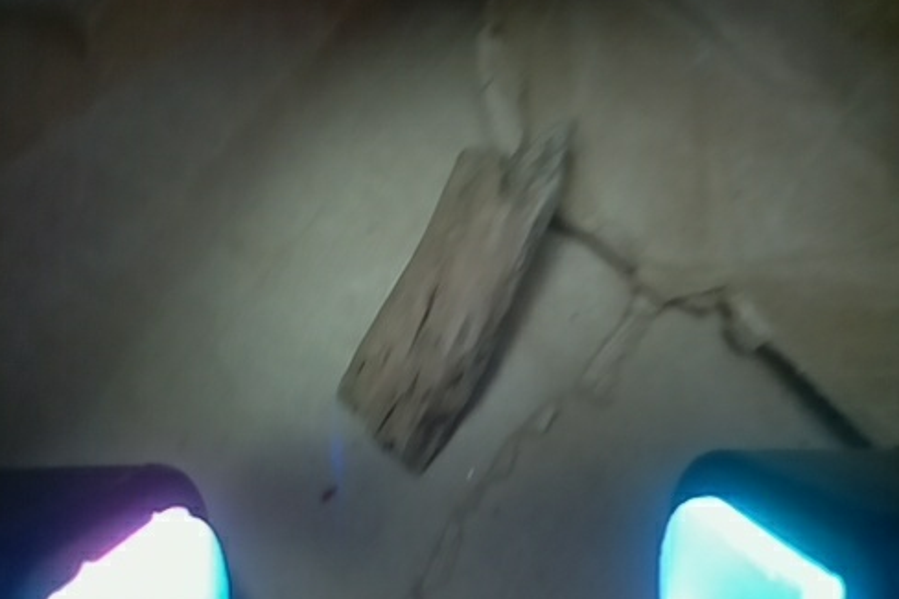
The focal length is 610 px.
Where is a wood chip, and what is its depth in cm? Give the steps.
Location: (457, 293)
Edges: (377, 445), (536, 145)
Span in the image = √((536 − 377)² + (445 − 145)²) = 340 px
True span ≈ 6.2 cm
Depth = focal length × true span / span in the image = 610 × 6.2 / 340 = 11.1 cm
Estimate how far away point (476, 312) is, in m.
0.10
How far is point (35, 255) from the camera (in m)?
0.11
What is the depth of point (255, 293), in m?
0.12
